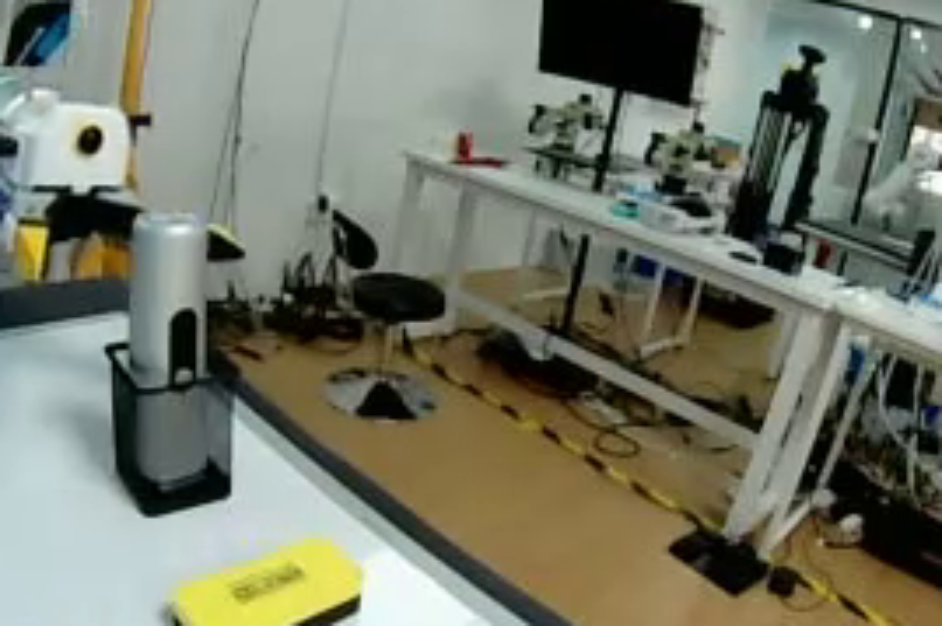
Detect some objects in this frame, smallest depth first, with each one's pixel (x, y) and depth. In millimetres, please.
1. silver cylinder: [169, 250], 408 mm
2. black square holder: [201, 414], 446 mm
3. black stool: [390, 302], 2147 mm

